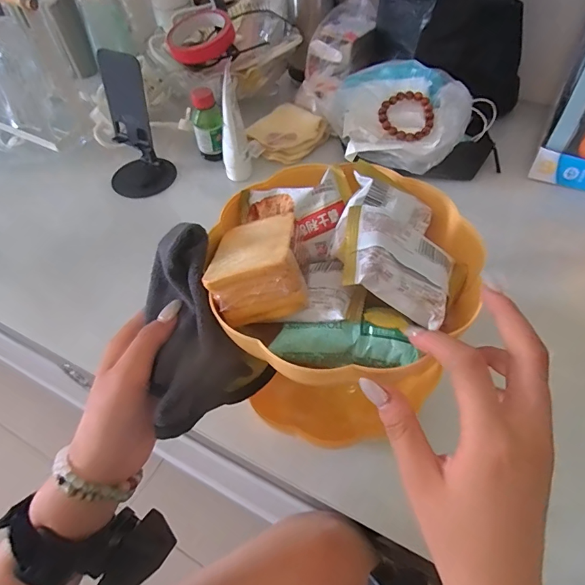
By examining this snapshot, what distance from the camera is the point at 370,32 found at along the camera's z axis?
623mm

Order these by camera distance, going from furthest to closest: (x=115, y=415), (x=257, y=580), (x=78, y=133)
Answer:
1. (x=78, y=133)
2. (x=257, y=580)
3. (x=115, y=415)

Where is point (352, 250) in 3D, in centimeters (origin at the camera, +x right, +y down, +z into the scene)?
(3.6, -2.5, 26.1)

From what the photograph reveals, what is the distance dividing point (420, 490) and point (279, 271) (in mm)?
135

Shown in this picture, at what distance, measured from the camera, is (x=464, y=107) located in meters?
0.524

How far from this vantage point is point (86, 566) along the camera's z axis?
0.937ft

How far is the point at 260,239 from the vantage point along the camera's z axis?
27.8cm

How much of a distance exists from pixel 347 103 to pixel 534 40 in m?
0.303

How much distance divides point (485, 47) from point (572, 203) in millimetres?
230

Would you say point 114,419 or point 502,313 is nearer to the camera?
point 502,313

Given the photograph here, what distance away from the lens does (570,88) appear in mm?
477

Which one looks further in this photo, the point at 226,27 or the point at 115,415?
the point at 226,27

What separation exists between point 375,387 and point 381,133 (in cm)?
41.8

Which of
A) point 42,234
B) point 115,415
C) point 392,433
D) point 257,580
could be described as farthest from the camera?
point 42,234

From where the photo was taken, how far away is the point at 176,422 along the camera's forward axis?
0.864 feet

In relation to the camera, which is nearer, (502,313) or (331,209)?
(502,313)

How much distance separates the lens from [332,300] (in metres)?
0.267

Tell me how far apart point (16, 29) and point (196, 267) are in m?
0.541

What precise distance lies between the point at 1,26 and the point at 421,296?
0.653 metres

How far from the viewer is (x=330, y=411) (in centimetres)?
38.7

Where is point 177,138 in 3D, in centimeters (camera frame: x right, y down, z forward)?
(-21.1, -28.2, 78.5)

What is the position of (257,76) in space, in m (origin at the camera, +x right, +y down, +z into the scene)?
(-0.051, -0.315, 0.624)

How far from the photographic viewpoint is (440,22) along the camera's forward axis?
522mm
